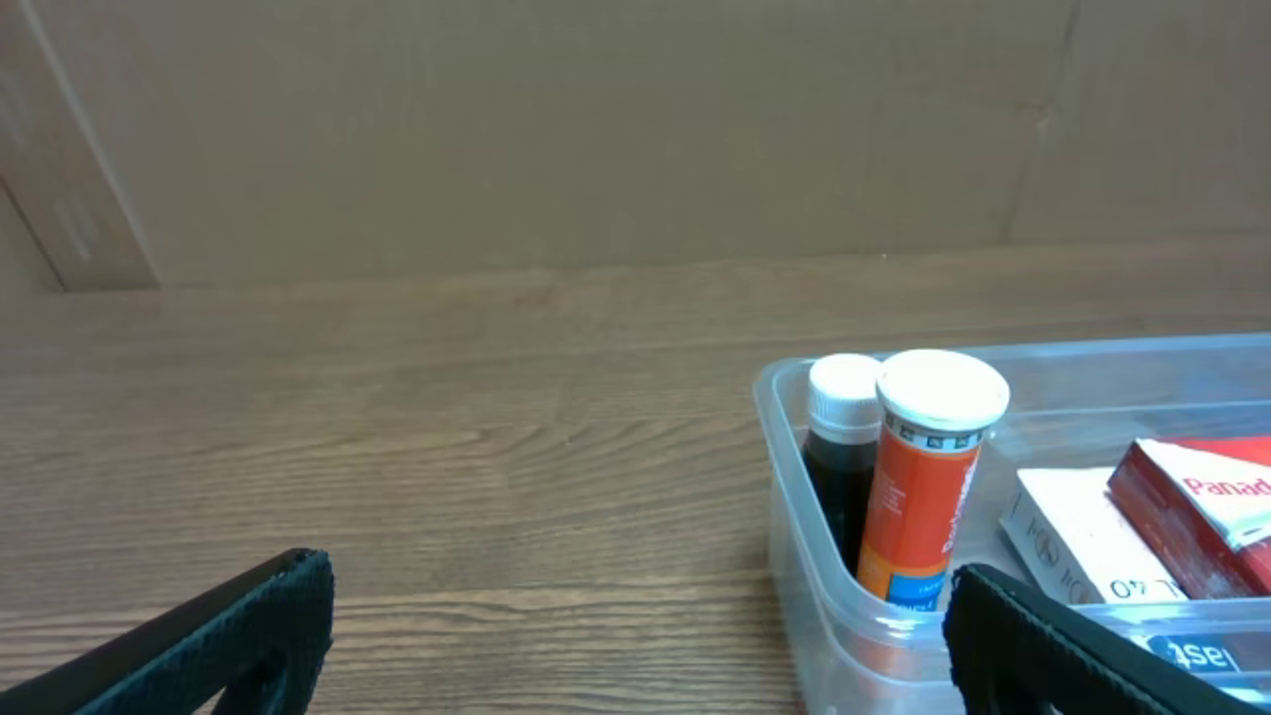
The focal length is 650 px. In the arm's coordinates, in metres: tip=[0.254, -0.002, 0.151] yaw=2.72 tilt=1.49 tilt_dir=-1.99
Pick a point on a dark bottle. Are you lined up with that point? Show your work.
Dark bottle: at (837, 449)
Spot straight below the gripper: below the picture
Gap right in the picture ≈ 0.068 m
Gap up in the picture ≈ 0.115 m
Picture right, in the arm's axes = (cos(yaw), sin(yaw)) = (cos(2.72), sin(2.72)) = (-0.912, 0.409)
Picture up, in the arm's axes = (-sin(yaw), cos(yaw)) = (-0.409, -0.912)
Move = gap right × picture right + gap up × picture up = 0.068 × (-0.912, 0.409) + 0.115 × (-0.409, -0.912) = (-0.109, -0.077) m
Goal = tip + move = (0.254, -0.002) + (-0.109, -0.077) = (0.145, -0.079) m
Distance to move = √((-0.109)² + (-0.077)²) = 0.133 m
Lined up (within 0.02 m)? 0.133 ≥ 0.02, so no
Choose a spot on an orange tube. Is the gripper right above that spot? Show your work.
Orange tube: at (926, 475)
Spot straight below the gripper: below the picture
Gap right in the picture ≈ 0.080 m
Gap up in the picture ≈ 0.074 m
Picture right, in the arm's axes = (cos(yaw), sin(yaw)) = (cos(2.72), sin(2.72)) = (-0.912, 0.409)
Picture up, in the arm's axes = (-sin(yaw), cos(yaw)) = (-0.409, -0.912)
Move = gap right × picture right + gap up × picture up = 0.080 × (-0.912, 0.409) + 0.074 × (-0.409, -0.912) = (-0.103, -0.035) m
Goal = tip + move = (0.254, -0.002) + (-0.103, -0.035) = (0.151, -0.037) m
Distance to move = √((-0.103)² + (-0.035)²) = 0.109 m
Lined up (within 0.02 m)? 0.109 ≥ 0.02, so no
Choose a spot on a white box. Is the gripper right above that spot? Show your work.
White box: at (1083, 537)
Spot straight below the gripper: below the picture
Gap right in the picture ≈ 0.174 m
Gap up in the picture ≈ 0.118 m
Picture right, in the arm's axes = (cos(yaw), sin(yaw)) = (cos(2.72), sin(2.72)) = (-0.912, 0.409)
Picture up, in the arm's axes = (-sin(yaw), cos(yaw)) = (-0.409, -0.912)
Move = gap right × picture right + gap up × picture up = 0.174 × (-0.912, 0.409) + 0.118 × (-0.409, -0.912) = (-0.207, -0.036) m
Goal = tip + move = (0.254, -0.002) + (-0.207, -0.036) = (0.047, -0.038) m
Distance to move = √((-0.207)² + (-0.036)²) = 0.210 m
Lined up (within 0.02 m)? 0.210 ≥ 0.02, so no
